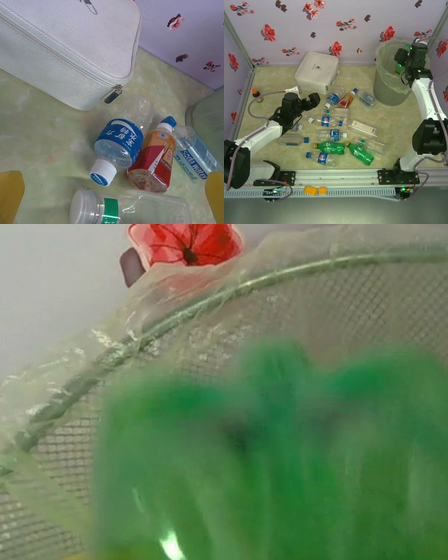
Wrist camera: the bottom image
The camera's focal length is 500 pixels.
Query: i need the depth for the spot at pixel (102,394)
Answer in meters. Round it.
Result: 0.20 m
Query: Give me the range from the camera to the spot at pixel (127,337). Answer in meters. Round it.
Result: 0.20 m
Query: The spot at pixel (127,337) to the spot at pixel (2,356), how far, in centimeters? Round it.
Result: 22 cm
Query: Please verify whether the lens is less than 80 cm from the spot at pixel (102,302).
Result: yes
